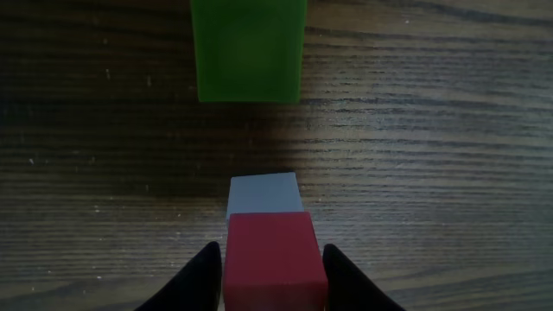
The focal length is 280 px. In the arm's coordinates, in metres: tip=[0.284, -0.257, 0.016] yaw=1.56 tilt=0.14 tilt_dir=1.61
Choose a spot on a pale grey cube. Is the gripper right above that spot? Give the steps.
Pale grey cube: pixel (263, 194)
Spot straight below the gripper: (266, 210)
Error right in the picture ~ -0.001 m
Error up in the picture ~ 0.017 m
Picture right, in the arm's axes = (cos(yaw), sin(yaw)) = (cos(1.56), sin(1.56)) = (0.011, 1.000)
Picture up, in the arm's axes = (-sin(yaw), cos(yaw)) = (-1.000, 0.011)
Move = error right * picture right + error up * picture up = -0.001 * (0.011, 1.000) + 0.017 * (-1.000, 0.011) = (-0.017, -0.001) m
New position = tip + move = (0.284, -0.257) + (-0.017, -0.001) = (0.267, -0.258) m
Length of the move = sqrt((-0.017)**2 + (-0.001)**2) = 0.017 m
Lined up (within 0.02 m)? 0.017 < 0.02, so yes
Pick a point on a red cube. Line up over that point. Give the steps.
Red cube: pixel (275, 266)
Spot straight below the gripper: (266, 210)
Error right in the picture ~ 0.000 m
Error up in the picture ~ 0.017 m, ignoring height (the point only appears below the landing spot because of the viewpoint)
Picture right, in the arm's axes = (cos(yaw), sin(yaw)) = (cos(1.56), sin(1.56)) = (0.011, 1.000)
Picture up, in the arm's axes = (-sin(yaw), cos(yaw)) = (-1.000, 0.011)
Move = error right * picture right + error up * picture up = 0.000 * (0.011, 1.000) + 0.017 * (-1.000, 0.011) = (-0.017, 0.000) m
New position = tip + move = (0.284, -0.257) + (-0.017, 0.000) = (0.267, -0.257) m
Length of the move = sqrt((-0.017)**2 + 0.000**2) = 0.017 m
Lined up before moving (within 0.02 m)? 0.017 < 0.02, so yes
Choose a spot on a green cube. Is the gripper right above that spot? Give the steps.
Green cube: pixel (247, 48)
Spot straight below the gripper: (266, 210)
Error right in the picture ~ -0.005 m
Error up in the picture ~ 0.068 m
Picture right, in the arm's axes = (cos(yaw), sin(yaw)) = (cos(1.56), sin(1.56)) = (0.011, 1.000)
Picture up, in the arm's axes = (-sin(yaw), cos(yaw)) = (-1.000, 0.011)
Move = error right * picture right + error up * picture up = -0.005 * (0.011, 1.000) + 0.068 * (-1.000, 0.011) = (-0.068, -0.004) m
New position = tip + move = (0.284, -0.257) + (-0.068, -0.004) = (0.216, -0.261) m
Length of the move = sqrt((-0.068)**2 + (-0.004)**2) = 0.068 m
Lined up (within 0.02 m)? 0.068 >= 0.02, so no
